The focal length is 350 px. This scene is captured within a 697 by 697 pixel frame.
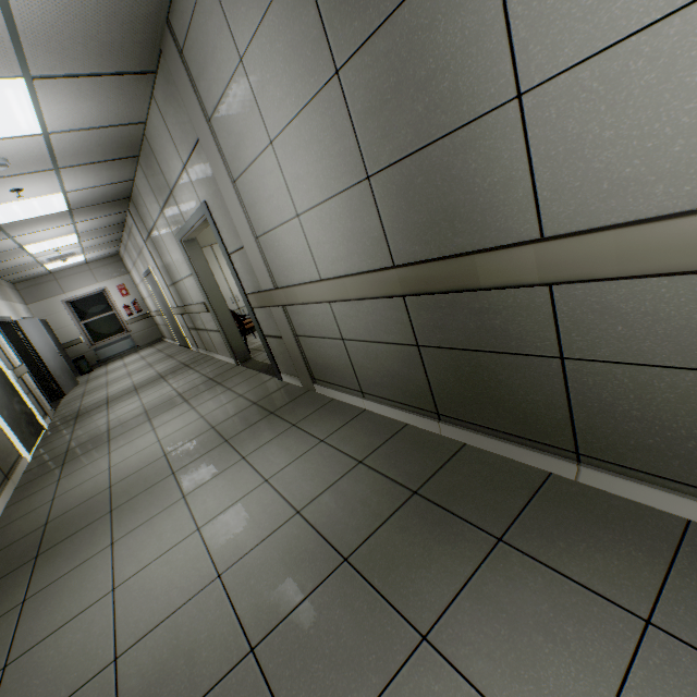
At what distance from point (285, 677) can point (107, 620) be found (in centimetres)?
116

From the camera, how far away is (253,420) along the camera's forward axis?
352cm

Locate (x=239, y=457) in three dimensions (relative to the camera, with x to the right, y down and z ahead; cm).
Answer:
(-92, 92, 291)

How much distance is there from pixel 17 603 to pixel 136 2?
401 centimetres

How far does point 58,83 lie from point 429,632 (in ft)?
14.8

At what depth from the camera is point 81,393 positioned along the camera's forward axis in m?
8.35

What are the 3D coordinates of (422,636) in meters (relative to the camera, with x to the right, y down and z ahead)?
(0.27, 1.04, 1.26)

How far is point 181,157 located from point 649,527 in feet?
15.3

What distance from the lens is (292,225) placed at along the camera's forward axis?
261 centimetres

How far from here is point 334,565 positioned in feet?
5.41

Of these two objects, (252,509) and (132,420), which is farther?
(132,420)

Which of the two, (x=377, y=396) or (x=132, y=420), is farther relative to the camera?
(x=132, y=420)

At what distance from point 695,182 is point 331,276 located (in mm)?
1887

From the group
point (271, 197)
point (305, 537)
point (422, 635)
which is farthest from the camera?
point (271, 197)

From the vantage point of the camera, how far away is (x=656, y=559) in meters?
1.24

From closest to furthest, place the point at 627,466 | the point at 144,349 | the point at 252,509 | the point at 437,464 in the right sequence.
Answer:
the point at 627,466 < the point at 437,464 < the point at 252,509 < the point at 144,349

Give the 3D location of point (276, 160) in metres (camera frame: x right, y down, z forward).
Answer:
(-0.50, -1.29, 2.40)

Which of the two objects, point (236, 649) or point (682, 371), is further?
point (236, 649)

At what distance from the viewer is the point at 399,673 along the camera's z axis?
46.4 inches

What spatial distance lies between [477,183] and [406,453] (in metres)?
1.59

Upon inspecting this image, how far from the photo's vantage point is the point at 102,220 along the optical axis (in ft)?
24.0

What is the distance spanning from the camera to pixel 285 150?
226 centimetres

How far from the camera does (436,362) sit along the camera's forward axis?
205 centimetres
